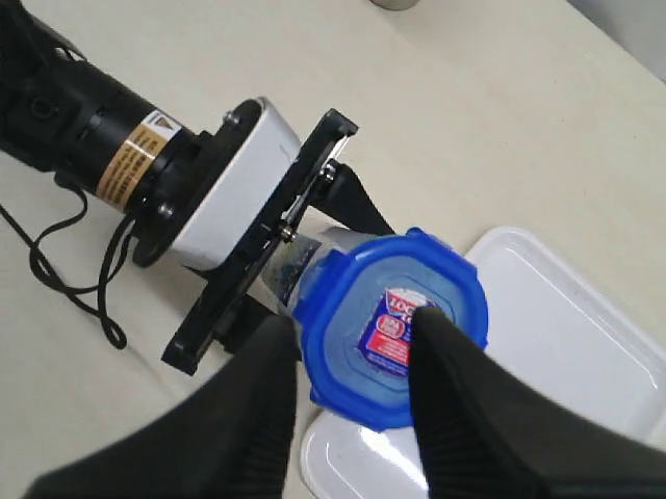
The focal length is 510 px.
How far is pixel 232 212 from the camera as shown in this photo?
0.722ft

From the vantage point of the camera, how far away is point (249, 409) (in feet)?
0.244

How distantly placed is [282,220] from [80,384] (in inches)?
9.06

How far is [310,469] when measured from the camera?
0.365 m

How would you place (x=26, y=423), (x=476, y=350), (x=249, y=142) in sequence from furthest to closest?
(x=26, y=423) > (x=249, y=142) > (x=476, y=350)

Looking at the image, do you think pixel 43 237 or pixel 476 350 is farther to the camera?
pixel 43 237

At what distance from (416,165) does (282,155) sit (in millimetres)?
247

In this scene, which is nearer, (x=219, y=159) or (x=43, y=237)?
(x=219, y=159)

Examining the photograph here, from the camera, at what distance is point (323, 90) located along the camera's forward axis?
1.536ft

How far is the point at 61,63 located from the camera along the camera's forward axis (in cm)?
22.5

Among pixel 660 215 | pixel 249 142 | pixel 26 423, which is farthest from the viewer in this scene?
pixel 660 215

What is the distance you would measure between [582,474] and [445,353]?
39 millimetres

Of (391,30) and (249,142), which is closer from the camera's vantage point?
(249,142)

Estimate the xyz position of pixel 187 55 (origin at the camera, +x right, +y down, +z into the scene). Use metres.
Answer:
(-0.129, -0.156, 0.463)

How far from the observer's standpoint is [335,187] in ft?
0.859

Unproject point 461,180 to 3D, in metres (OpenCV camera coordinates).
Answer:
(0.115, -0.044, 0.455)

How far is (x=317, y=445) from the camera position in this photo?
14.63 inches

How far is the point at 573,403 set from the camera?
40.4cm

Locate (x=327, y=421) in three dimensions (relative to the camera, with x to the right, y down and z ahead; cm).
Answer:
(-0.3, 14.1, 37.7)

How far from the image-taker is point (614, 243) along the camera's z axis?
45.3cm

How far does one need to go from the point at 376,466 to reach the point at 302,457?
2.14 inches

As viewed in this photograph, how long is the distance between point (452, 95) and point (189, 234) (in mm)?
344

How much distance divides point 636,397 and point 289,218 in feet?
1.110
